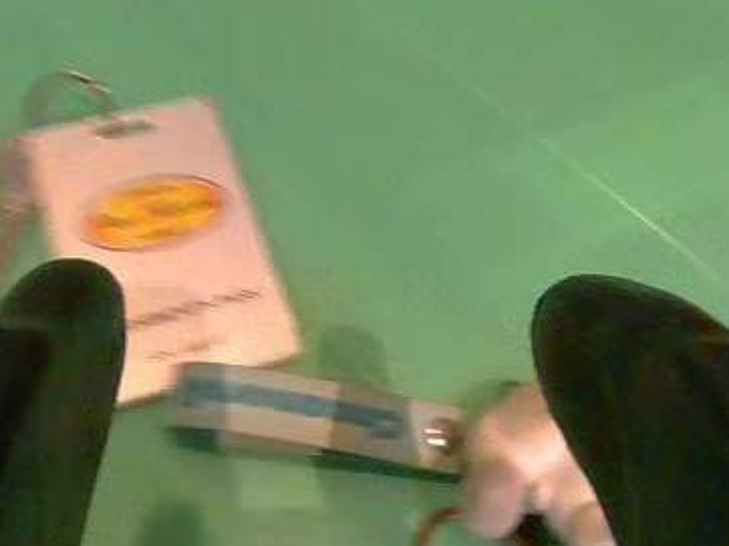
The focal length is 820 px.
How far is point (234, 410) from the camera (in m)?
0.169
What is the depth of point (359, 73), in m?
0.235
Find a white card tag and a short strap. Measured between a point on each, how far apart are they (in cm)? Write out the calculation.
White card tag: pixel (160, 224), depth ≈ 20.4 cm
Short strap: pixel (295, 414), depth ≈ 17.1 cm
Offset across the image ≈ 5.2 cm
Depth offset = 20.4 - 17.1 = 3.3 cm
Total distance = sqrt(offset across the image^2 + depth offset^2) = sqrt(5.2^2 + 3.3^2) = 6.2 cm
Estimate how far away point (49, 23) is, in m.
0.240
